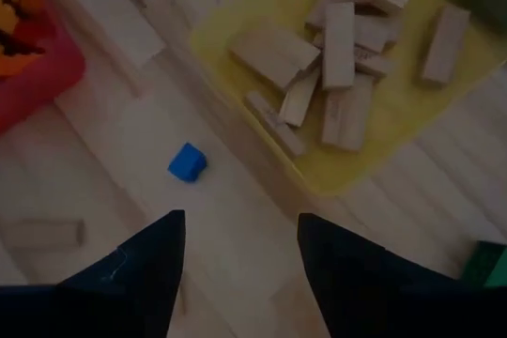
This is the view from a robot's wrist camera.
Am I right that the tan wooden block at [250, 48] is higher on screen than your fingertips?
yes

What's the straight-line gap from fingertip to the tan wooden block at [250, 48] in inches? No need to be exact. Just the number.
9

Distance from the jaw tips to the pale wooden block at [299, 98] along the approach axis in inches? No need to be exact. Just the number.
8

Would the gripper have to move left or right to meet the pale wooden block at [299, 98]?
right

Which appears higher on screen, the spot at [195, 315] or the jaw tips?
the jaw tips

